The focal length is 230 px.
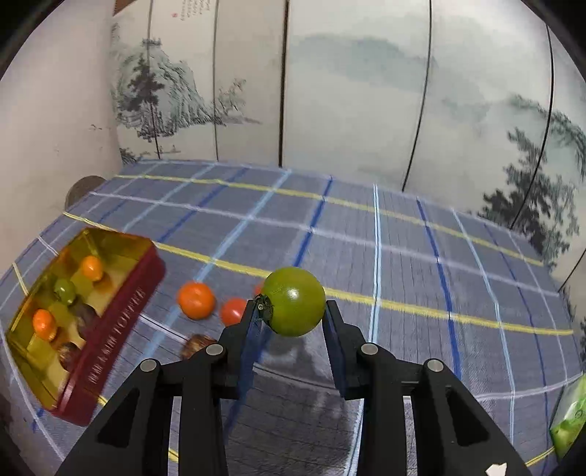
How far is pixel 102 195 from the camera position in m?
0.440

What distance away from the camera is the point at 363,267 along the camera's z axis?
0.287 m

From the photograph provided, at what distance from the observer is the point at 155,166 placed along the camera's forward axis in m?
0.572

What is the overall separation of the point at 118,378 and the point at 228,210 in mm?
310

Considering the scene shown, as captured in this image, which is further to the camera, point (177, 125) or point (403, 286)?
point (177, 125)

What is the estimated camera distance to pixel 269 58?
630 mm

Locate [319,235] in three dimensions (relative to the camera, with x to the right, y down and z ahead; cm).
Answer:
(4.2, -1.8, 33.3)

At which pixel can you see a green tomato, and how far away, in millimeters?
[295, 301], 104 millimeters

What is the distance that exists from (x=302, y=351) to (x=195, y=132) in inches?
51.55

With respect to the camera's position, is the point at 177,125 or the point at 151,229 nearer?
the point at 151,229

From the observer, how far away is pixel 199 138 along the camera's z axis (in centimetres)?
111.3

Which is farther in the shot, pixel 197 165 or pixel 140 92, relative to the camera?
pixel 140 92

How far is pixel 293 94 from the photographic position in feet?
2.227

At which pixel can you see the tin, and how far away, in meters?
(110,322), 0.158 meters

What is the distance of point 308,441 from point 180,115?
146.8cm

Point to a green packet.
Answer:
(571,421)

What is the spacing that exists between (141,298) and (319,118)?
77.5 cm

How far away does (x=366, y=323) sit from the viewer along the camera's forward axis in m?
0.221

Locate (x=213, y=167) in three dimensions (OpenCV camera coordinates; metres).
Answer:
(-0.205, -0.214, 0.544)

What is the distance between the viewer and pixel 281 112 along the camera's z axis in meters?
0.739
